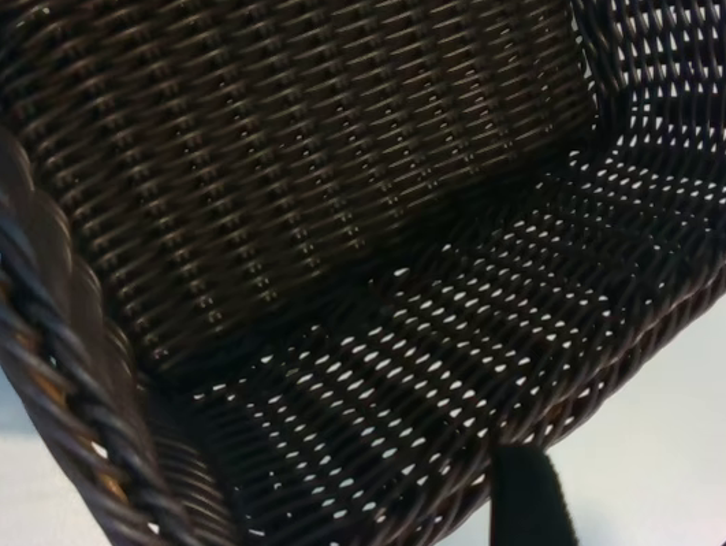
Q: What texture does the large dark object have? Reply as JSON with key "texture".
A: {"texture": "woven"}
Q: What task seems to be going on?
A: The gripper seems to be positioned over an empty basket, perhaps to put something in or handle it, but the exact task isn't clear.
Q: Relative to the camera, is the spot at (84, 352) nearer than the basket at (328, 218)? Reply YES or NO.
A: YES.
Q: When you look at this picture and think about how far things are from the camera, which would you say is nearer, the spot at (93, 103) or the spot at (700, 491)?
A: The spot at (93, 103).
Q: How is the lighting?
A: The inside of the basket is dark and shadowy, while the surface beyond it is bright.
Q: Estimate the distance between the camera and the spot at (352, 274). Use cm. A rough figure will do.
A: 33 centimeters.
